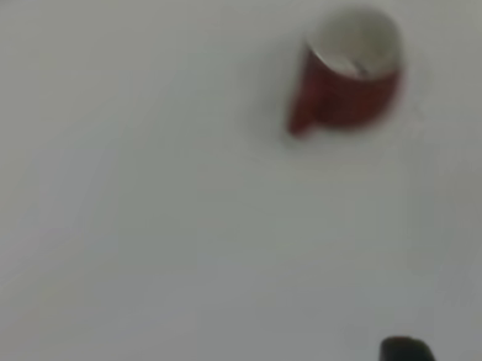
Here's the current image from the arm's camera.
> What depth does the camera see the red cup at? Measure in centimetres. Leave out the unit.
59.6
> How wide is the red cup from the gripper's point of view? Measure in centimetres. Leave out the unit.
8.2
